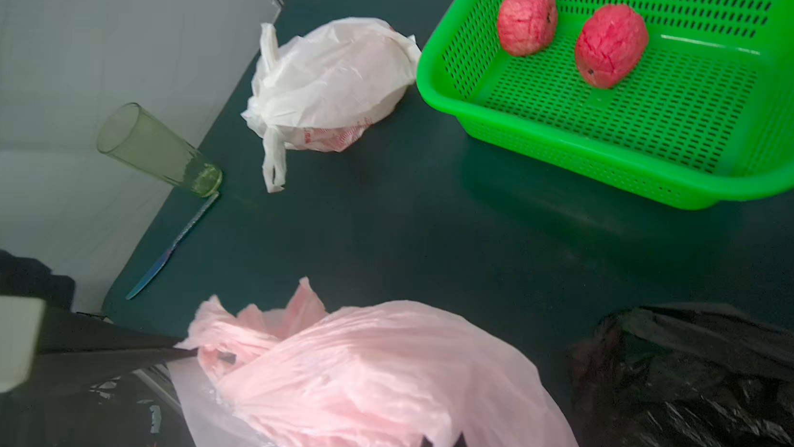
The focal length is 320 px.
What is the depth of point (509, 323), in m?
0.351
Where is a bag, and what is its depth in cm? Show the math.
Location: (330, 83)
Edges: (246, 109), (400, 99)
Size in the image = √((400 - 246)² + (109 - 99)²) = 154 px
Physical size ≈ 20.6 cm
Depth = focal length × physical size / size in the image = 320 × 20.6 / 154 = 42.8 cm
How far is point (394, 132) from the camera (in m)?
0.498
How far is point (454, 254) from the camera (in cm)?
39.9
